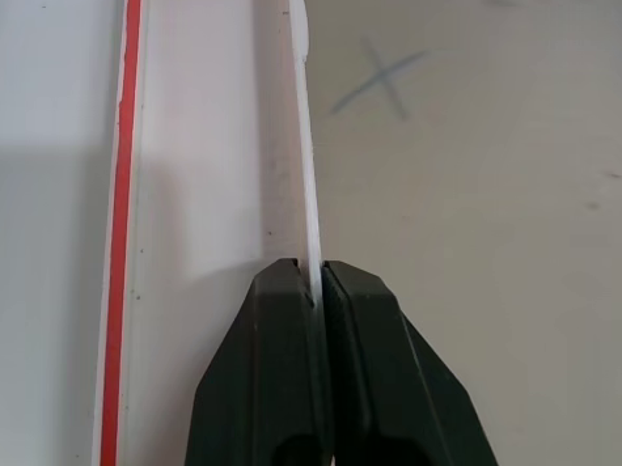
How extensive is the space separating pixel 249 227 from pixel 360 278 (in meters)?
0.038

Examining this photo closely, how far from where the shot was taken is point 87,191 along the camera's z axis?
11.4 centimetres

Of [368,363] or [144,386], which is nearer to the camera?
[368,363]

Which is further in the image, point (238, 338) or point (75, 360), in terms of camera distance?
point (75, 360)

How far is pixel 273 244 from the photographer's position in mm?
111

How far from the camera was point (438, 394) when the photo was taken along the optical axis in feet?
0.211

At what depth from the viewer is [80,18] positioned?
0.131 metres

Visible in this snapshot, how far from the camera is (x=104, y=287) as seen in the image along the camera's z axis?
0.104m

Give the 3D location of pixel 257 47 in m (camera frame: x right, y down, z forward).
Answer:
(-0.014, -0.048, 0.134)

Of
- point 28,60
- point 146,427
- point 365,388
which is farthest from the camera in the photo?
point 28,60

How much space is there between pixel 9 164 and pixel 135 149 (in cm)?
2.9

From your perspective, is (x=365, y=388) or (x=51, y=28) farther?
(x=51, y=28)

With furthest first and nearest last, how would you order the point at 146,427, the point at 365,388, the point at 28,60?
the point at 28,60 → the point at 146,427 → the point at 365,388

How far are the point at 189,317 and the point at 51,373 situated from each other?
1.12 inches

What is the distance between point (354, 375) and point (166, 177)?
72mm

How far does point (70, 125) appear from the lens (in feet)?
0.398

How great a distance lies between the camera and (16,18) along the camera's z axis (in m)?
0.129

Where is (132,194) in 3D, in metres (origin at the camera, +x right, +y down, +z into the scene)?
(-0.040, -0.009, 0.114)

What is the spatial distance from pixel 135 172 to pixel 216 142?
20 mm

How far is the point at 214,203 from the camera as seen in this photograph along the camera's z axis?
0.380 ft

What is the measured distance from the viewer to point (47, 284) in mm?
104

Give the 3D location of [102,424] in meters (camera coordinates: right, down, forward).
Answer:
(-0.039, 0.036, 0.094)

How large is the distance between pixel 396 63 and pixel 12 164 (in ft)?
0.324
